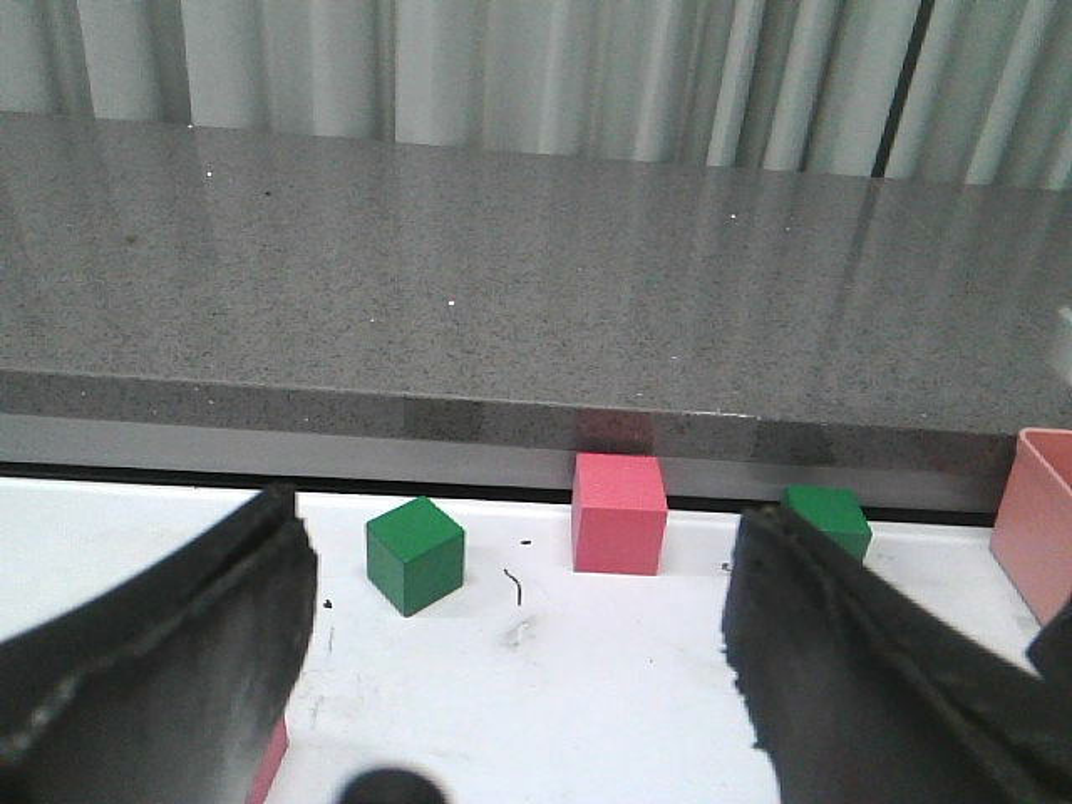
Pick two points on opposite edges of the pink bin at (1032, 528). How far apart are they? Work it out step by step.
Physical size ≈ 12.5 cm
Edge pixels: (1030, 429), (1030, 608)
Size in the image = 608 − 429 = 179 px
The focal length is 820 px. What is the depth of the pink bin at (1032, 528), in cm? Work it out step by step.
Depth = focal length × physical size ÷ size in the image = 820 × 12.5 ÷ 179 = 57.3 cm
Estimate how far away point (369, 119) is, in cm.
115.7
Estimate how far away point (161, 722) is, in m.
0.077
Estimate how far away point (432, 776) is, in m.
0.449
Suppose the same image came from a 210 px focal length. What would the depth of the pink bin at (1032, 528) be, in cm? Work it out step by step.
Depth = focal length × physical size ÷ size in the image = 210 × 12.5 ÷ 179 = 14.7 cm
